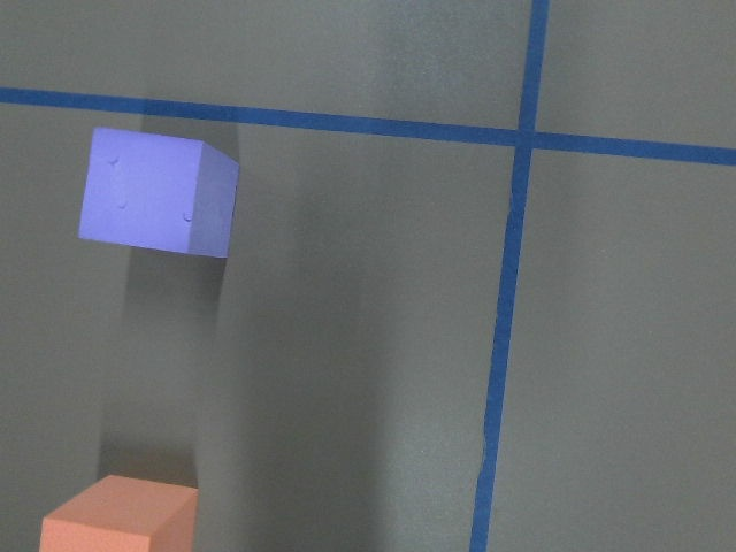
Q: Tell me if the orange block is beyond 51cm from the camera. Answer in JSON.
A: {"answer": false}
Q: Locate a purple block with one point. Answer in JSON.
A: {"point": [154, 190]}
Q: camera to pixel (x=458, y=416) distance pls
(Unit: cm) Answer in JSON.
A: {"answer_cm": 32.8}
